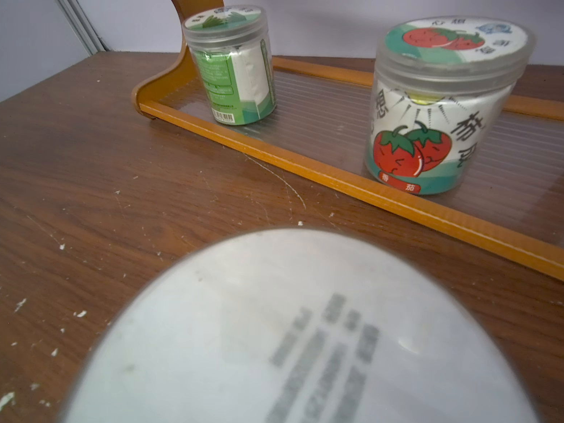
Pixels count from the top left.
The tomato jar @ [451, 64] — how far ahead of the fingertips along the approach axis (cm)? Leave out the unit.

9.0

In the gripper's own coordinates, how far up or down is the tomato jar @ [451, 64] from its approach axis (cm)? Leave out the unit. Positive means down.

-9.9

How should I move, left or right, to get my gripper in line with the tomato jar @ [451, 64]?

right

